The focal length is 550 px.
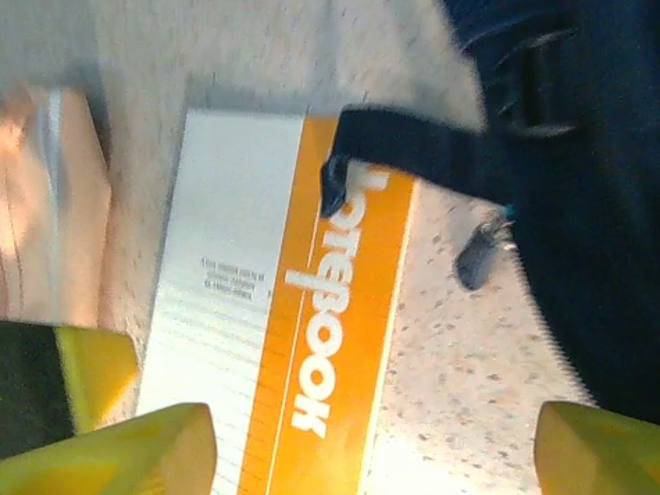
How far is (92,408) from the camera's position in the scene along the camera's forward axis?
160mm

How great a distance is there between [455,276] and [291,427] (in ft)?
0.33

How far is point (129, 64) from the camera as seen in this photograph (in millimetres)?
325

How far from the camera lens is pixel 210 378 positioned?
27.1cm

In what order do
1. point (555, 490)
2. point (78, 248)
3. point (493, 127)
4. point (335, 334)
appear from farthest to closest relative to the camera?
1. point (78, 248)
2. point (335, 334)
3. point (493, 127)
4. point (555, 490)

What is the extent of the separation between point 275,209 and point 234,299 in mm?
49

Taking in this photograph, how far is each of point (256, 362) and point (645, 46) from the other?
19.9 cm

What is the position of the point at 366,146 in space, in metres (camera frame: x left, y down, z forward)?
(-0.013, -0.037, 0.199)

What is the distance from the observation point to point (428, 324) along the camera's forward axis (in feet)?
0.69

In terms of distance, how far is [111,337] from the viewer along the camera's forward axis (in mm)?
178

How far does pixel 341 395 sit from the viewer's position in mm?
229

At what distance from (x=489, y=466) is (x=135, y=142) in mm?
251

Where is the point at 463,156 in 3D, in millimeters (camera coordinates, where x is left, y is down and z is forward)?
(-50, -34, 201)

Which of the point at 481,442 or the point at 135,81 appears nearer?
the point at 481,442

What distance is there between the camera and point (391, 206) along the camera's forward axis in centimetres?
22.1

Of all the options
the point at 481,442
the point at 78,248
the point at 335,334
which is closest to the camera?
the point at 481,442

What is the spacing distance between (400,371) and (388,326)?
19mm

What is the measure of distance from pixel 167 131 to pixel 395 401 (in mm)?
190

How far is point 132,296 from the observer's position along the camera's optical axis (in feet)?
1.01

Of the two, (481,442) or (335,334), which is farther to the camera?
(335,334)

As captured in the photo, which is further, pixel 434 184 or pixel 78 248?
pixel 78 248

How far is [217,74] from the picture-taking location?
28.3 cm

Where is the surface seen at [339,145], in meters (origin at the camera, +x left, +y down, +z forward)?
(-0.004, -0.038, 0.200)
